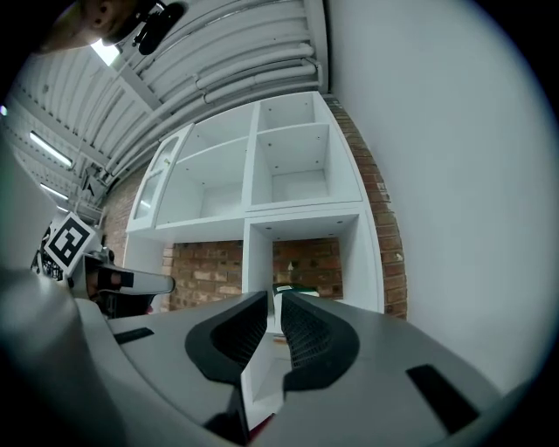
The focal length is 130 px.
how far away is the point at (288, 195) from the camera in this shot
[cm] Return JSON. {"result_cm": 59.1}
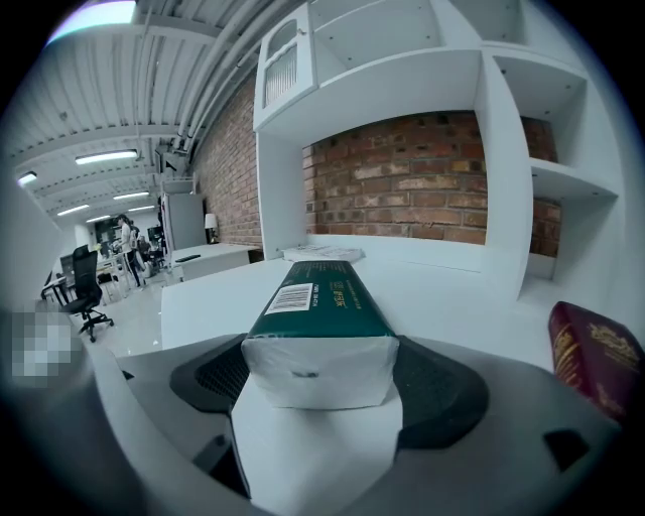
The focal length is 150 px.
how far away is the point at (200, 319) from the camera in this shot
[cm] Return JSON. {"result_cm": 20.4}
